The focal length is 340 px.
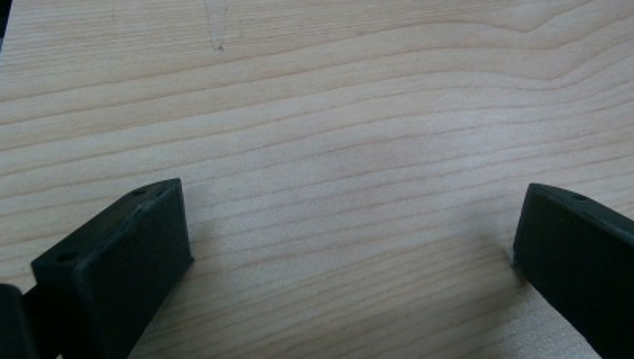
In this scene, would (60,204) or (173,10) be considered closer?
(60,204)

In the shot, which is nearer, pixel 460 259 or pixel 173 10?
pixel 460 259

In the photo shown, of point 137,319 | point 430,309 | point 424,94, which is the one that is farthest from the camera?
point 424,94

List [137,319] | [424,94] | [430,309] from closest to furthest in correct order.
[137,319], [430,309], [424,94]

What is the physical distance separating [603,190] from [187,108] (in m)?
0.138

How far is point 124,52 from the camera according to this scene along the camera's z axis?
0.129 meters

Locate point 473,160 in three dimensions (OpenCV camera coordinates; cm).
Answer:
(5.0, -0.6, 11.0)

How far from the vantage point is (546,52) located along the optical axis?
13.1cm

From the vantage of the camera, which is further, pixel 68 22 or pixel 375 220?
pixel 68 22

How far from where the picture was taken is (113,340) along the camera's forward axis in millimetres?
60

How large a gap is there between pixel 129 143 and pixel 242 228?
0.049 m

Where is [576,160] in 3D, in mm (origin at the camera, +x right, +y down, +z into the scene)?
(85, -6, 110)

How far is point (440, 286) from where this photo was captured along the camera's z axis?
0.093 metres

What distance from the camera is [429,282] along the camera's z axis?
0.093 metres

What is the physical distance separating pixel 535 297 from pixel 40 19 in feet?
0.659

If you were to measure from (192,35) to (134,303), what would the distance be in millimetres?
106

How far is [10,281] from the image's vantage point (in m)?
0.093

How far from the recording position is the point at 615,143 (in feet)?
0.370

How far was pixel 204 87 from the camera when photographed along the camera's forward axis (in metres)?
0.122

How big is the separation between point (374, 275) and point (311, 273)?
17 millimetres

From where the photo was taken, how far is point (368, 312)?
0.293ft

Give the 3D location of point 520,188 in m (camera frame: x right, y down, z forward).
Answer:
(0.063, 0.003, 0.105)

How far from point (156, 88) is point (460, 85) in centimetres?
10.9
